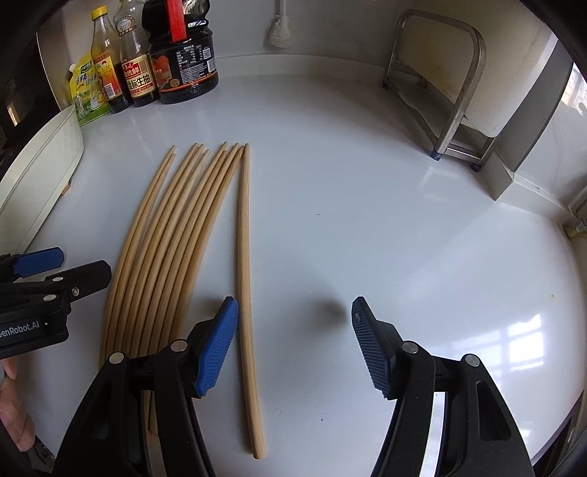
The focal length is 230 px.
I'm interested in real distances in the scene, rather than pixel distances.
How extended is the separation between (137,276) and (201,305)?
55mm

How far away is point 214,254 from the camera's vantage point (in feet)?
0.465

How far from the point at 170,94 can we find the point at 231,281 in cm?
30.9

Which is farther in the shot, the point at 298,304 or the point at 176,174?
the point at 176,174

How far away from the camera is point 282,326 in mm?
123

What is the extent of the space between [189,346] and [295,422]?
2.90 inches

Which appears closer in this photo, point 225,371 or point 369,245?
point 225,371

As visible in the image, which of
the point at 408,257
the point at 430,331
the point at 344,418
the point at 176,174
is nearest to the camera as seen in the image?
the point at 344,418

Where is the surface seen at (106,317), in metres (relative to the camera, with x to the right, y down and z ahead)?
(-0.130, 0.047, 0.111)

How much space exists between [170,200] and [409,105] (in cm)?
29.8

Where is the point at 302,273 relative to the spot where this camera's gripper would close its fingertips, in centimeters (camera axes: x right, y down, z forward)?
(0.3, -2.2, 0.9)

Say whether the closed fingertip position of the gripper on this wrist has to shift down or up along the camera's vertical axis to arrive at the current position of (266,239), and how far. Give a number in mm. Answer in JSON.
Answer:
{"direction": "up", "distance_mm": 44}

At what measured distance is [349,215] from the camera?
0.160 meters

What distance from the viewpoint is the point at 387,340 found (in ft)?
0.258

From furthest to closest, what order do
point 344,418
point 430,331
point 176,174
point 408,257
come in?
point 176,174 → point 408,257 → point 430,331 → point 344,418

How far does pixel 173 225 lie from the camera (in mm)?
147

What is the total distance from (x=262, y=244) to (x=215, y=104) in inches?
9.10

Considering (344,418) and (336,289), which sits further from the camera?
(336,289)

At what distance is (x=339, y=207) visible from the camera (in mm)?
163

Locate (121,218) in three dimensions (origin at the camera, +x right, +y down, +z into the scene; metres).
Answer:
(-0.152, -0.028, 0.154)

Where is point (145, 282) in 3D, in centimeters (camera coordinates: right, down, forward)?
(-10.0, 2.1, 12.7)

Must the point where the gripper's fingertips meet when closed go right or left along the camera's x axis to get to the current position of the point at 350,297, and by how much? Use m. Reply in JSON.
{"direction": "right", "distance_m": 0.032}

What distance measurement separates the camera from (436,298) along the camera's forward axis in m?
0.132

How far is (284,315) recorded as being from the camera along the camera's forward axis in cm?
12.6

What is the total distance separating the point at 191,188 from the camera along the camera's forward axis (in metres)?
0.165

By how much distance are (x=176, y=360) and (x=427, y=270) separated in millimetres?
159

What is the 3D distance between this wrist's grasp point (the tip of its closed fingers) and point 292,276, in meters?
0.023
